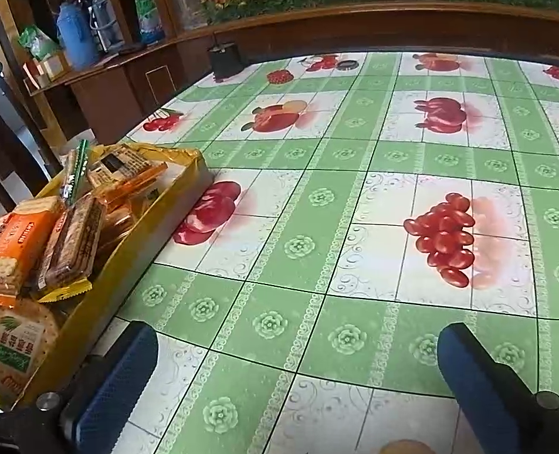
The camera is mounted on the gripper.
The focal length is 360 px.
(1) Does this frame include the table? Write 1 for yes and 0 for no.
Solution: 1
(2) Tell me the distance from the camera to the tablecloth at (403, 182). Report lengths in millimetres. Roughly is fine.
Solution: 294
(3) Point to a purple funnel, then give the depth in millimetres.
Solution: Not found.
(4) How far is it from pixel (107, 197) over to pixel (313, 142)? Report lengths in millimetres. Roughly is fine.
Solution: 216
